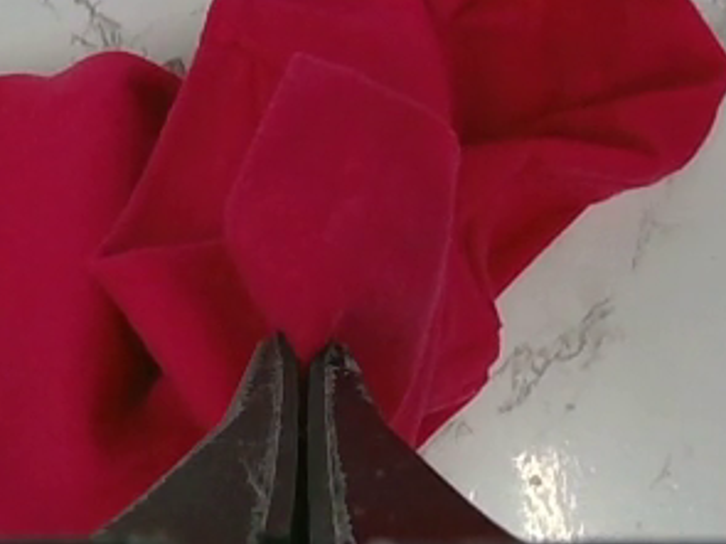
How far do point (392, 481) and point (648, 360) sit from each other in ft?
0.572

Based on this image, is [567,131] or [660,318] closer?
[567,131]

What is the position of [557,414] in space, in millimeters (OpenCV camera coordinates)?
(50, 37, 252)

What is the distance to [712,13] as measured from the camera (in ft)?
0.848

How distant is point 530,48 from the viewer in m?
0.233

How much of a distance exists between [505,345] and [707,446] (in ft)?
0.185

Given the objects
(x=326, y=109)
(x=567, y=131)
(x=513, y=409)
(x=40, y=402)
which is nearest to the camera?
(x=326, y=109)

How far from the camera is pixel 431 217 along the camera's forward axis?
15.7 centimetres

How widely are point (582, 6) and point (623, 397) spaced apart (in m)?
0.099

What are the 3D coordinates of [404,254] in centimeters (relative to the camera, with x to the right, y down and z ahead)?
(0.6, -0.3, 15.3)

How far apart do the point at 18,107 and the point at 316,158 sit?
0.105 m

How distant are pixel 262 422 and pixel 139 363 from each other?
10.7 centimetres

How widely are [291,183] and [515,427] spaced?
0.408 ft

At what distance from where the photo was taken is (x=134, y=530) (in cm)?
8.1

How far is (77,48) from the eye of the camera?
266 millimetres

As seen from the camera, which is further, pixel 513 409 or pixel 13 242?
pixel 513 409

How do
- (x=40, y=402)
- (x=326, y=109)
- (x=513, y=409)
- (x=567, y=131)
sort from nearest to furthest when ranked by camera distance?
(x=326, y=109)
(x=40, y=402)
(x=567, y=131)
(x=513, y=409)

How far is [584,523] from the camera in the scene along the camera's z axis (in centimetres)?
25.0

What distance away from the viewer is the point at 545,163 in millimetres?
225

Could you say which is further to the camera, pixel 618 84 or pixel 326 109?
pixel 618 84

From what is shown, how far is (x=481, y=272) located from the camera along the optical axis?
0.232m

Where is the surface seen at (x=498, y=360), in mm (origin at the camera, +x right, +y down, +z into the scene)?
(35, 23, 254)

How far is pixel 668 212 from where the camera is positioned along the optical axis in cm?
25.5
